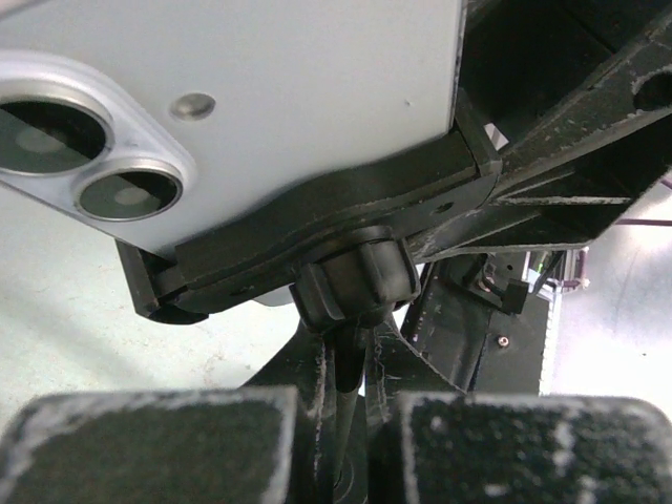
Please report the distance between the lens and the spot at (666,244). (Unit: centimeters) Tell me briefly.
The camera sees the spot at (666,244) at a depth of 53.5cm.
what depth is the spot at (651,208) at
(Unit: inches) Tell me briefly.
The camera sees the spot at (651,208) at a depth of 22.3in.
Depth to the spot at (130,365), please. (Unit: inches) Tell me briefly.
In this image, the depth of the spot at (130,365) is roughly 12.2in.
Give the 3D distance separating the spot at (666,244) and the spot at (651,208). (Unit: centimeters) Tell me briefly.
The real-world distance between the spot at (666,244) and the spot at (651,208) is approximately 5.7cm.
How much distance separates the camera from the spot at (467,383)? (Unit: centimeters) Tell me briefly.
The spot at (467,383) appears at a camera distance of 36.2cm.
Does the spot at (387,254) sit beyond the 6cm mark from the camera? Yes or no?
yes
